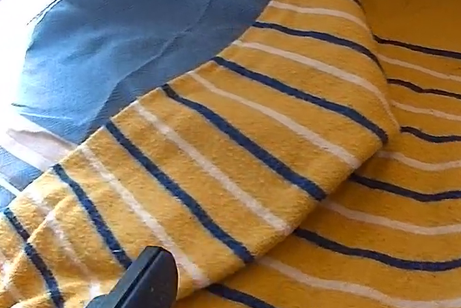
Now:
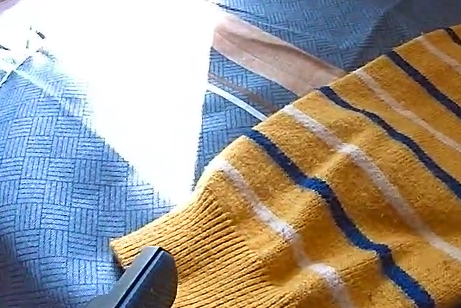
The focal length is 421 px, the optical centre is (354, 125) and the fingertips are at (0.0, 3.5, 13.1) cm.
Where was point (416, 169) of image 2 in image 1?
[85, 227]
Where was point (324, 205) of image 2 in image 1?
[27, 261]
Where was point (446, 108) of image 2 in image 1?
[140, 164]
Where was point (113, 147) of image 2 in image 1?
out of view
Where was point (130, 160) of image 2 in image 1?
out of view
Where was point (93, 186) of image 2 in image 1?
out of view
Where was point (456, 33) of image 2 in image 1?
[171, 87]
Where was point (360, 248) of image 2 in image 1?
[48, 291]
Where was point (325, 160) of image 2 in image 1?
[38, 225]
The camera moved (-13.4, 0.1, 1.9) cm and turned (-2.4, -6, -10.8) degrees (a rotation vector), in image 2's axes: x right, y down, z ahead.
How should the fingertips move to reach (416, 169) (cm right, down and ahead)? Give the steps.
Same point in image 1: (85, 227)
Lens distortion: too large to triangulate
Estimated depth ≈ 15.4 cm
Right of the camera = (x - centre x) * depth / focal length = (416 - 354) * 15.4 / 421 = 2.3 cm
Down from the camera = (y - centre y) * depth / focal length = (169 - 125) * 15.4 / 421 = 1.6 cm
Offset = (right, down, depth) - fingertips = (2.3, 1.6, 15.4) - (0.0, 3.5, 13.1) = (2.3, -1.9, 2.3) cm
Between the fingers? no
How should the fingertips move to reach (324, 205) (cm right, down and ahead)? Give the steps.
Same point in image 1: (27, 261)
Lens distortion: too large to triangulate
Estimated depth ≈ 14.2 cm
Right of the camera = (x - centre x) * depth / focal length = (324 - 354) * 14.2 / 421 = -1.0 cm
Down from the camera = (y - centre y) * depth / focal length = (205 - 125) * 14.2 / 421 = 2.7 cm
Offset = (right, down, depth) - fingertips = (-1.0, 2.7, 14.2) - (0.0, 3.5, 13.1) = (-1.0, -0.8, 1.1) cm
Between the fingers? maybe
